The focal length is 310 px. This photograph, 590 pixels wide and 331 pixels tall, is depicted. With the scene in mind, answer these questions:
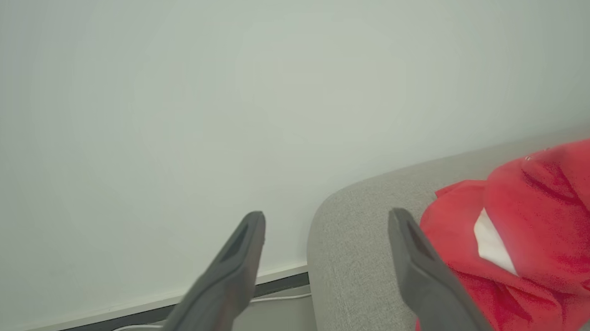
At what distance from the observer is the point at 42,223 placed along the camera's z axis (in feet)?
2.150

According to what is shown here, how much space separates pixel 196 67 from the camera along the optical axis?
1.806 feet

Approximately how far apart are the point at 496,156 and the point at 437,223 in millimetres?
254

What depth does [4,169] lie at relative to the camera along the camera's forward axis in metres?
0.598

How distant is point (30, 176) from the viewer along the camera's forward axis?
1.996 feet

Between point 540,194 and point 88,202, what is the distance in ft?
2.429

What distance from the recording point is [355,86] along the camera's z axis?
0.586 m

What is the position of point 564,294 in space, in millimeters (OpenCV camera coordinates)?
(175, 83, 176)

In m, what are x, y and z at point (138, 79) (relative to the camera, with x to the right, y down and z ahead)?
(-0.264, -0.144, 0.551)

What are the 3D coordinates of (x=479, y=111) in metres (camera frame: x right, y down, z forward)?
(0.389, -0.115, 0.628)

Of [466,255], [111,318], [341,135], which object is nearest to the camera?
[466,255]

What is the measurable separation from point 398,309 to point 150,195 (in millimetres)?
554

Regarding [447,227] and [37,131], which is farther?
[37,131]

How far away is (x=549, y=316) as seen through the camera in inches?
6.67

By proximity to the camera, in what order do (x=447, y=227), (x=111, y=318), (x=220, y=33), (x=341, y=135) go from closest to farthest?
(x=447, y=227) → (x=220, y=33) → (x=341, y=135) → (x=111, y=318)

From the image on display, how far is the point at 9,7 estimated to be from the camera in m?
0.489

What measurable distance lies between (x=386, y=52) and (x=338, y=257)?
1.274 feet

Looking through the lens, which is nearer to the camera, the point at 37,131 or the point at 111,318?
the point at 37,131

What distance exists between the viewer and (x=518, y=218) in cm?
20.3

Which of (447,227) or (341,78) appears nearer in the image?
(447,227)

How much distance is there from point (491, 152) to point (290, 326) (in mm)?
562

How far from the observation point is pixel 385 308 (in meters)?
0.269

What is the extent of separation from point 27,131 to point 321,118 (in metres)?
0.523
